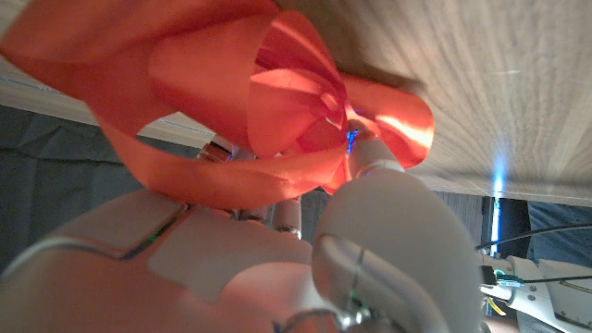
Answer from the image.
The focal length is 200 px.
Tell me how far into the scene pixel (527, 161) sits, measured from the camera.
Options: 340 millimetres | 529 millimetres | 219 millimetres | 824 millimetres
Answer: 219 millimetres
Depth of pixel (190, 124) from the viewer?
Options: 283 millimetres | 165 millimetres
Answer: 283 millimetres
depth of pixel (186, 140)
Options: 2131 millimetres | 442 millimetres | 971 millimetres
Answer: 442 millimetres
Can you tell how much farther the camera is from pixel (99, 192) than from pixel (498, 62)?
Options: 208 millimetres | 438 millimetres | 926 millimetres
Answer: 438 millimetres
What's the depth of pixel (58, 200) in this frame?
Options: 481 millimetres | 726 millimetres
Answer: 481 millimetres
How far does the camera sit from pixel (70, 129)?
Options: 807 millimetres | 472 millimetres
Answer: 472 millimetres
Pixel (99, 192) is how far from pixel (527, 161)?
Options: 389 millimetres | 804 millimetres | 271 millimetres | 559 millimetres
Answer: 804 millimetres
